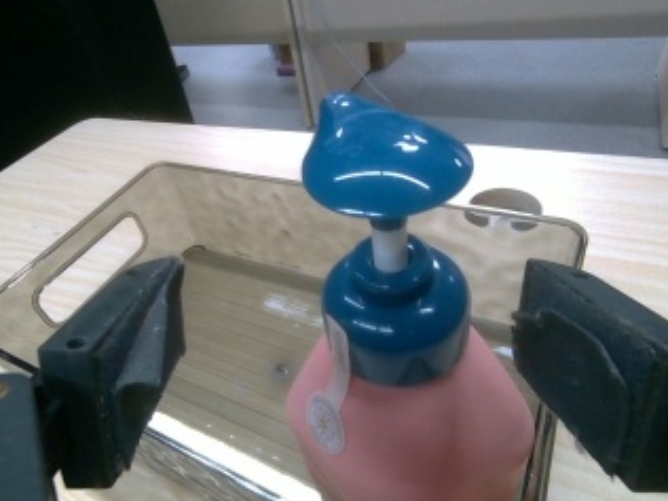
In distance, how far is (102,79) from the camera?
1.32 meters

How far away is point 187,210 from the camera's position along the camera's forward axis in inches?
13.01

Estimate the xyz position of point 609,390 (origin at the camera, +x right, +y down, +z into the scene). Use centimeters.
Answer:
(4.3, 2.2, 7.4)

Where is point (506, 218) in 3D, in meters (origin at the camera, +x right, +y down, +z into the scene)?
(0.083, -0.015, 0.227)

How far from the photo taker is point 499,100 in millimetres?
1944

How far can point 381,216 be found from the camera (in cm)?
9.0

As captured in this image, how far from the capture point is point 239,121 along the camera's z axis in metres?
2.10

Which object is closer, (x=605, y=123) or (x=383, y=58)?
(x=605, y=123)

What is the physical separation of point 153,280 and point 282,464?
0.17 meters

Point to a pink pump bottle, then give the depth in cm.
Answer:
[409, 419], 11.9 cm

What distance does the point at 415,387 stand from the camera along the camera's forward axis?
0.12 m

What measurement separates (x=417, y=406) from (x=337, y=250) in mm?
179

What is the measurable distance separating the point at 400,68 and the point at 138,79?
1396 millimetres

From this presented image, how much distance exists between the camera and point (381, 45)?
2.20 m

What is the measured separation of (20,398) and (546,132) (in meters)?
1.91

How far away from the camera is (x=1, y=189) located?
0.48m

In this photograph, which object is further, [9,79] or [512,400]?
[9,79]

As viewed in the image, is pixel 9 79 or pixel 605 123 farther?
pixel 605 123

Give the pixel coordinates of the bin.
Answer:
(91, 252)
